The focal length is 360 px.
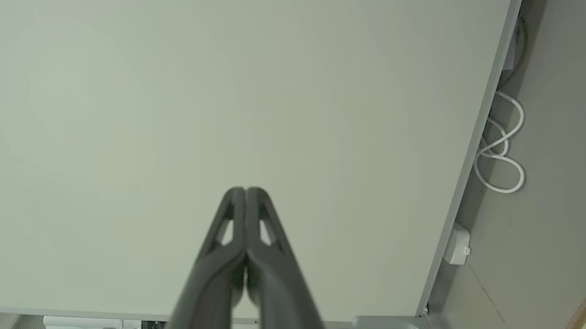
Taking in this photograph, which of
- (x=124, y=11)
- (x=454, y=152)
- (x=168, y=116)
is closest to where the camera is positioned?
(x=124, y=11)

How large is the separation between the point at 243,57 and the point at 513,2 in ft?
1.57

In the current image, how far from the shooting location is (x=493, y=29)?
685mm

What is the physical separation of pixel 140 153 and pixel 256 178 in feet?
0.82

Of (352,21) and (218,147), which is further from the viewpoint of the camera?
(218,147)

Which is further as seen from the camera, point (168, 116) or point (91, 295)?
point (91, 295)

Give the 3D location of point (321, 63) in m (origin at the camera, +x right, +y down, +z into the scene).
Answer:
(0.052, -0.187, 0.681)

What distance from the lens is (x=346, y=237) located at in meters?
0.86

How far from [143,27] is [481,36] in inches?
23.76

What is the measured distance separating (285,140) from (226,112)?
0.13 meters

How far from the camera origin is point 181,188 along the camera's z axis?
2.522 feet

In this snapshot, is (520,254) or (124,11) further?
(520,254)

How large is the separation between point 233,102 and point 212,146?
10.3cm

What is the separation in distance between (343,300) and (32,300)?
841mm

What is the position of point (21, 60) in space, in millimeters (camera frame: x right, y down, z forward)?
(-506, -196, 619)

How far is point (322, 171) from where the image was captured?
78.0 centimetres

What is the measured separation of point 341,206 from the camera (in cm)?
82.4

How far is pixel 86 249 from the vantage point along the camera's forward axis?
2.693ft

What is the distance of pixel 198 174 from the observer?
2.486ft

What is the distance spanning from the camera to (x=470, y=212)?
915 mm

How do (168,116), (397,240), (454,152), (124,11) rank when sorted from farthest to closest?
(397,240)
(454,152)
(168,116)
(124,11)

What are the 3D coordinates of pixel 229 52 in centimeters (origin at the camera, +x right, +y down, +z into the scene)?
(-11.5, -20.5, 65.5)

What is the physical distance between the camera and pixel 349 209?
0.83 meters
